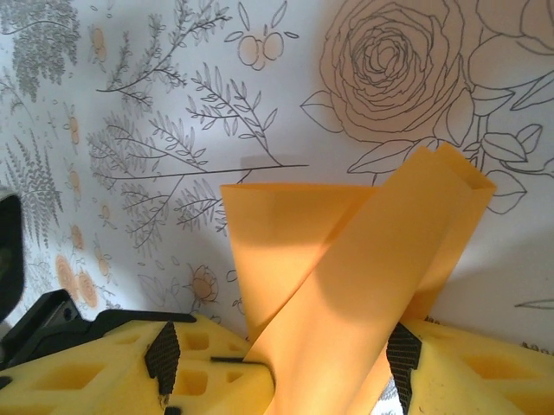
Prompt: how far away is point (x=281, y=394) from the paper plane at (x=346, y=277)
Measure in cm. A rough figure will do. Format: JSON
Response: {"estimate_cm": 6}

Prompt: Identify the one closer to the camera: point (x=229, y=174) or the paper plane at (x=346, y=277). Format: JSON
Response: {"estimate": "paper plane at (x=346, y=277)"}

Prompt: When you look at this picture and think about how far things are from the camera, which would you say is nearer, point (x=281, y=12) or point (x=259, y=340)? Format: JSON
Response: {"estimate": "point (x=281, y=12)"}

Prompt: Estimate the camera's range to point (x=48, y=47). Measure in cm. A rough figure will do. Format: JSON
Response: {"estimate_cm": 21}

Prompt: I'd like the distance from the camera to point (x=281, y=394). Measure in cm. A rough figure will do. Format: JSON
Response: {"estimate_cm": 12}

Prompt: What's the distance to point (x=439, y=320) from the camera position? Measure in cm. A rough figure will do. Format: JSON
Response: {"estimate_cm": 9}

Prompt: What's the camera's distance to point (x=301, y=194)? Measure in cm. A rough figure will do. Format: JSON
Response: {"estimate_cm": 10}

